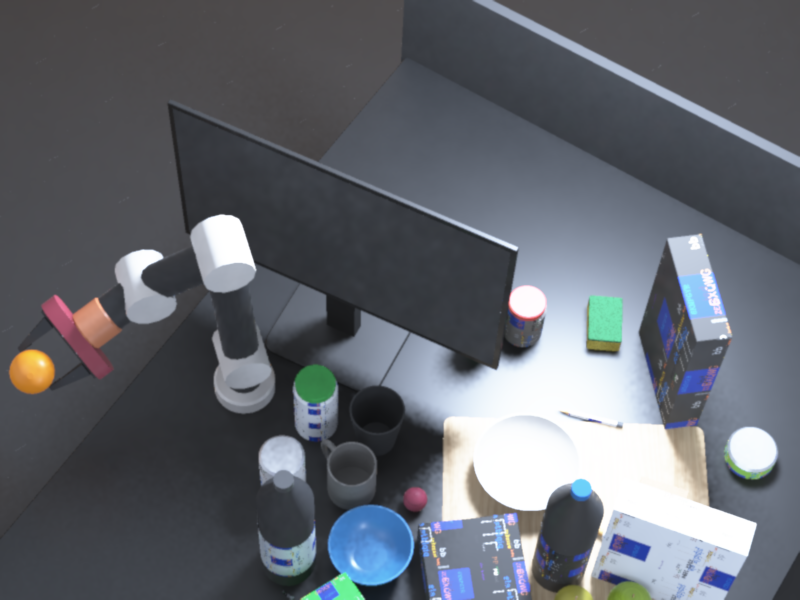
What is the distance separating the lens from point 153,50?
13.657ft

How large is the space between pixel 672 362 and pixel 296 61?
1.704 meters

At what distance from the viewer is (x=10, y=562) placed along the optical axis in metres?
2.715

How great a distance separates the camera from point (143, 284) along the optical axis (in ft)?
8.500

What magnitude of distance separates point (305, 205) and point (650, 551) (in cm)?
75.7

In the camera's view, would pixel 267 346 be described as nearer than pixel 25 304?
Yes

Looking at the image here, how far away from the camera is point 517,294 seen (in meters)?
2.885

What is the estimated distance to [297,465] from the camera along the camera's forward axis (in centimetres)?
269.9

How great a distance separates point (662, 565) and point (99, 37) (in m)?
2.223

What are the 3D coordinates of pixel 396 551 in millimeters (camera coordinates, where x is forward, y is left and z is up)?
(2735, 6, -409)

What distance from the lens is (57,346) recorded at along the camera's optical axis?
372.3cm

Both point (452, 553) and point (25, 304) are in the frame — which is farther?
point (25, 304)

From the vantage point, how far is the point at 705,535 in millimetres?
2488

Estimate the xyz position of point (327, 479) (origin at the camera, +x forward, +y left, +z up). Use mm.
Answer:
(2768, 119, -296)

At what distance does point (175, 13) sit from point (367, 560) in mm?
1950

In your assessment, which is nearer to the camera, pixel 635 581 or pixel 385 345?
pixel 635 581

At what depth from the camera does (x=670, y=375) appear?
9.166ft
